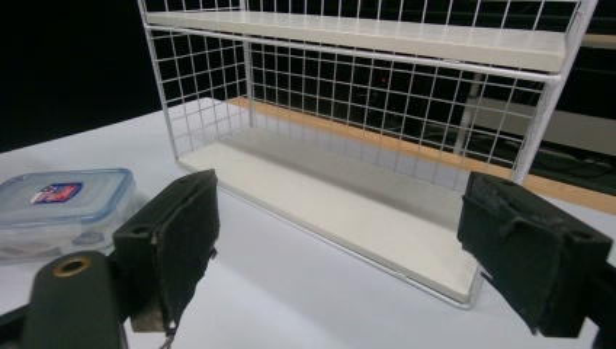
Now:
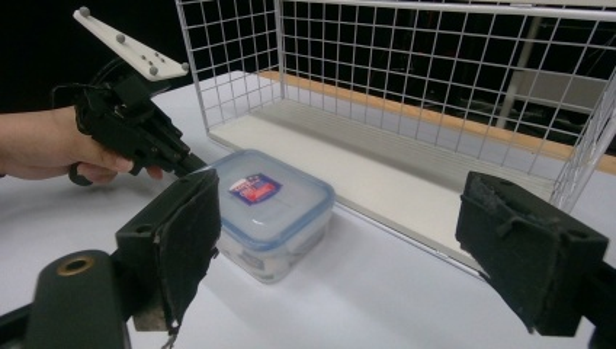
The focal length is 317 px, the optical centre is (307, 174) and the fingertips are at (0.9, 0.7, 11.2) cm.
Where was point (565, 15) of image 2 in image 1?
[492, 72]
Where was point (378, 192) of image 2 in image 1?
[342, 217]
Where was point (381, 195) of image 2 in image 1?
[345, 220]
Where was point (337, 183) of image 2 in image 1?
[303, 209]
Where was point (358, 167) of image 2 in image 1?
[323, 194]
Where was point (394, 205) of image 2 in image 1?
[357, 230]
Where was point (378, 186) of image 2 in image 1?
[342, 212]
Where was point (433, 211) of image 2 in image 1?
[394, 234]
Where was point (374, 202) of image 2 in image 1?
[338, 227]
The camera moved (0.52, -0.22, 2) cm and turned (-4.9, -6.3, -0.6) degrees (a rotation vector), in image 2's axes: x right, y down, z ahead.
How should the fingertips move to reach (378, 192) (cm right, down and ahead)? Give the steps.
In image 1: (342, 217)
Lens distortion: small
Corrected for the turn = (342, 217) rotated by (4.9, 6.3, 0.6) degrees = (377, 191)
Shift in x = 377 - 378 = -1 px, too small to triangulate
Estimated depth ~ 32.1 cm
Right of the camera = (x - centre x) * depth / focal length = (378 - 307) * 32.1 / 317 = 7.2 cm
Down from the camera = (y - centre y) * depth / focal length = (192 - 174) * 32.1 / 317 = 1.8 cm
From the fingertips = (right, down, depth) - fingertips = (7.2, 1.8, 32.1) - (0.9, 0.7, 11.2) = (6.3, 1.1, 20.9) cm
Would the fingertips close on that exact spot? no
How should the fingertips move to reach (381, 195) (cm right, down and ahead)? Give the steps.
In image 1: (345, 220)
Lens distortion: small
Corrected for the turn = (345, 220) rotated by (4.9, 6.3, 0.6) degrees = (380, 194)
Shift in x = 380 - 381 = -1 px, too small to triangulate
Estimated depth ~ 31.7 cm
Right of the camera = (x - centre x) * depth / focal length = (381 - 307) * 31.7 / 317 = 7.4 cm
Down from the camera = (y - centre y) * depth / focal length = (195 - 174) * 31.7 / 317 = 2.1 cm
From the fingertips = (right, down, depth) - fingertips = (7.4, 2.1, 31.7) - (0.9, 0.7, 11.2) = (6.5, 1.4, 20.5) cm
Would the fingertips close on that exact spot? no
